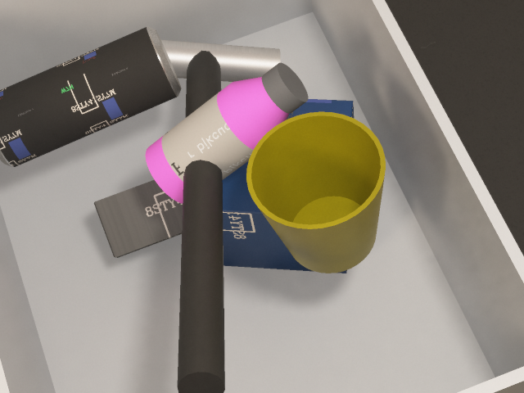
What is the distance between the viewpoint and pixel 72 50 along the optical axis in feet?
2.906

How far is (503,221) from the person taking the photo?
0.664 m

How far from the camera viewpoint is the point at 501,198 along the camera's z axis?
0.861m

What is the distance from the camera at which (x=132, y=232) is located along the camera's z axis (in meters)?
0.825

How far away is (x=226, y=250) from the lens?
826 millimetres

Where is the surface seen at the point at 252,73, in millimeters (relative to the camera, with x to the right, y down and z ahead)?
(-7, -90, 853)

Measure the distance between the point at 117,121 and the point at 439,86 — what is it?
26.0 cm

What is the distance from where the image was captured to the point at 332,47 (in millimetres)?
928

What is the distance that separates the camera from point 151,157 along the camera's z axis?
76.1 centimetres

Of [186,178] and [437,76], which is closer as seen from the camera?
[186,178]

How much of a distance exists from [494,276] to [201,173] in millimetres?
191

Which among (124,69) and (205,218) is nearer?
(205,218)

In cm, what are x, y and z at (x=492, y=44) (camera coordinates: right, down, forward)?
(18.2, -12.0, 92.5)

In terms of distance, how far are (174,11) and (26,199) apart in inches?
7.21

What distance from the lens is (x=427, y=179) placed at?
776 millimetres

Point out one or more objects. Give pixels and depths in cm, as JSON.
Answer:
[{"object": "hammer", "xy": [206, 214], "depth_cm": 70.2}, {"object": "bottle", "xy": [225, 127], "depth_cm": 73.3}]

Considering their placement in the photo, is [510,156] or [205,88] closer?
[205,88]

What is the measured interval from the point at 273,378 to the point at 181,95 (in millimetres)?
248
